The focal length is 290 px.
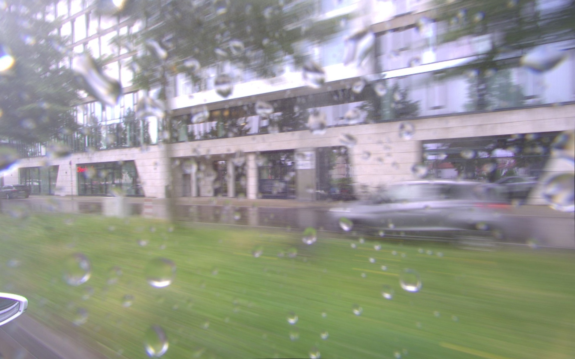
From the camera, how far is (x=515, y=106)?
14718mm

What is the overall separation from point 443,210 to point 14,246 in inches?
335

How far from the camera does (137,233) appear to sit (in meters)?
7.62

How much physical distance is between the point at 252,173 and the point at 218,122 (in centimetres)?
802

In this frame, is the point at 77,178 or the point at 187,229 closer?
the point at 187,229

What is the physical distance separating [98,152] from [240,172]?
50.2ft

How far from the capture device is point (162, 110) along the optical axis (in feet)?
23.2

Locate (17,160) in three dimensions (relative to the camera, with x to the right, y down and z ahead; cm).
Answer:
(-3668, -325, 3988)

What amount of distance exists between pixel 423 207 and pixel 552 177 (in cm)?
1223

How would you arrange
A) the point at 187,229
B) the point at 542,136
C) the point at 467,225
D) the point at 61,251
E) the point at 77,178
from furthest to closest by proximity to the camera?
the point at 77,178, the point at 542,136, the point at 187,229, the point at 467,225, the point at 61,251

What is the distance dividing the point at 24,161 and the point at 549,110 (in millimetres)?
53497

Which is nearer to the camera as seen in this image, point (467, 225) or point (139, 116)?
point (467, 225)

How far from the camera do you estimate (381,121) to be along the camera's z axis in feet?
57.5

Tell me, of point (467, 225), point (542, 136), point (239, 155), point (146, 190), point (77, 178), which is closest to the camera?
point (467, 225)

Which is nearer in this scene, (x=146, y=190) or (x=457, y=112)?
(x=457, y=112)

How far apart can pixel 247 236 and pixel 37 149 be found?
10.6m

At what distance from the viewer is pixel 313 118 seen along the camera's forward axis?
14.5 ft

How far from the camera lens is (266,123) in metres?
22.1

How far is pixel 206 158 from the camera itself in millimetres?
26855

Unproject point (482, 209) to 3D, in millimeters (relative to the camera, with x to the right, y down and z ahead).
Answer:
(3828, 467, 5784)

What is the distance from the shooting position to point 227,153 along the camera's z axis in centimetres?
2345

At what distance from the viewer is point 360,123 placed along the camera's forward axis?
59.5ft

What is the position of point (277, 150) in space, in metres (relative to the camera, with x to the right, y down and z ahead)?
(-0.76, -2.39, 21.30)
